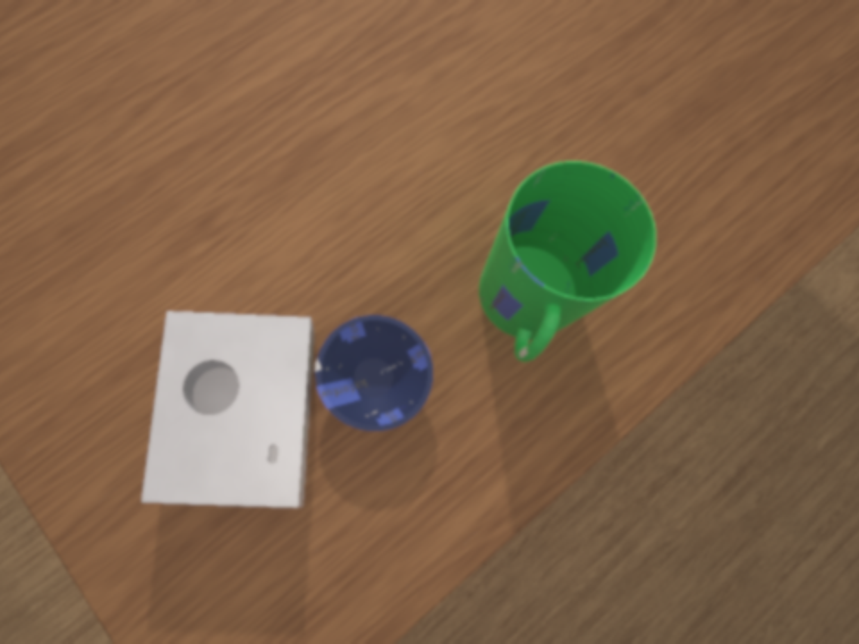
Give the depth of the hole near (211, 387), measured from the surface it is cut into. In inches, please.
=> About 1.1 inches.
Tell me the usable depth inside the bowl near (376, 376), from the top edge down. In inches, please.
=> About 1.0 inches.
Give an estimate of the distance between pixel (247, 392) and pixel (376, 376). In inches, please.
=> About 4.0 inches.
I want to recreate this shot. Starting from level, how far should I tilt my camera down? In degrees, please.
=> About 73°.
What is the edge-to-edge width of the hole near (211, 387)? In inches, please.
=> About 1.6 inches.
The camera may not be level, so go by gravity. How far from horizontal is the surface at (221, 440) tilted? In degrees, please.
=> About 0°.
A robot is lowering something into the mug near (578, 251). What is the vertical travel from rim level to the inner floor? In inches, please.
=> About 4.9 inches.
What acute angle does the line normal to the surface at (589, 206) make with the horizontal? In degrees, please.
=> About 3°.
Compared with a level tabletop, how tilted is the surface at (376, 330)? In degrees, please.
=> About 47°.
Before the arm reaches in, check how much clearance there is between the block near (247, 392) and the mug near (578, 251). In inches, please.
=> About 5.3 inches.
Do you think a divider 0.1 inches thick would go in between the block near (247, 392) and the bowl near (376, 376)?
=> Yes.
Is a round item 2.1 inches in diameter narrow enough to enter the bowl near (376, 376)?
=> Yes.
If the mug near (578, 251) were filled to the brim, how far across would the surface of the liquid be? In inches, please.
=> About 3.7 inches.
